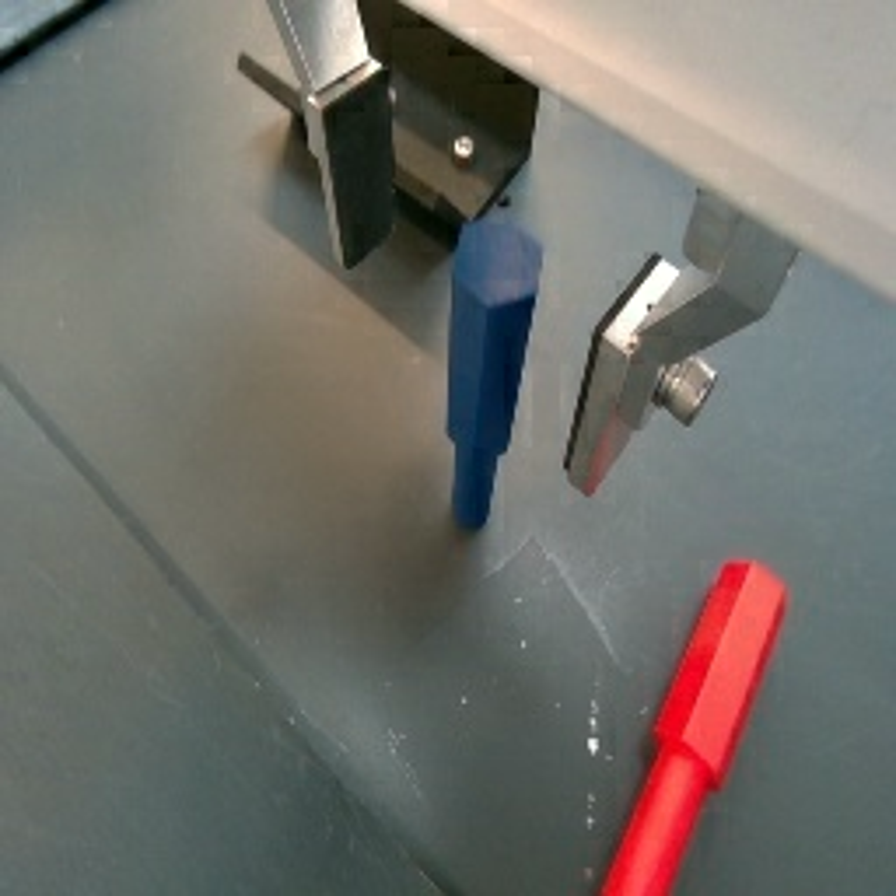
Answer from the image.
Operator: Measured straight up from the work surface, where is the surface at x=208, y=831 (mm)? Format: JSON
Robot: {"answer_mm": 35}
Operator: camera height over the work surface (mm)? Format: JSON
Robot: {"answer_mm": 195}
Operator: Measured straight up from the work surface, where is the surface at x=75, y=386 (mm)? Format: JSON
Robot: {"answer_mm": 0}
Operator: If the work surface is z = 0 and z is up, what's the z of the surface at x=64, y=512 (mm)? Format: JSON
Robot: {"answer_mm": 20}
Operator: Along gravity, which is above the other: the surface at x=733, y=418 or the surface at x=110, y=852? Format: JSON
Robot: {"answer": "surface at x=110, y=852"}
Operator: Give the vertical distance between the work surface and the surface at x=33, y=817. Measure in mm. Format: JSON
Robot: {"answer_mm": 54}
